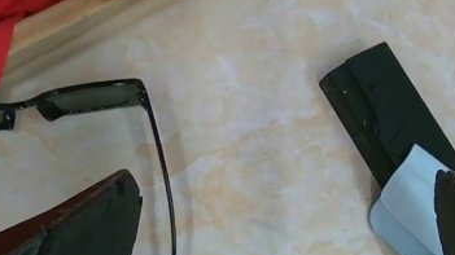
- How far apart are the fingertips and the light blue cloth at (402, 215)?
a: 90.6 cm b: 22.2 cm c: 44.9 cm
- b
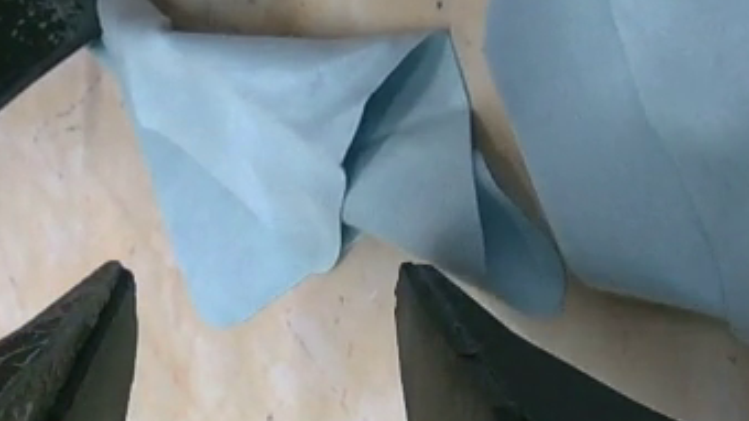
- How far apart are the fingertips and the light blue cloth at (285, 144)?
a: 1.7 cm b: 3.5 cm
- b
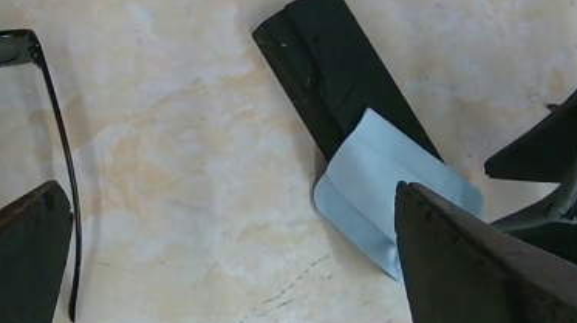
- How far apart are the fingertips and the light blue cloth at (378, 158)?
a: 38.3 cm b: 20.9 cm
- b
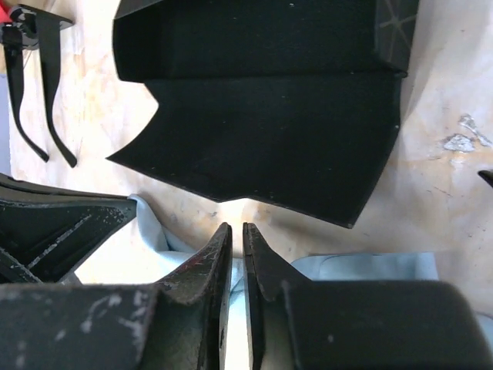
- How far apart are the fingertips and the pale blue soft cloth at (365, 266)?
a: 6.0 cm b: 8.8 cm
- a
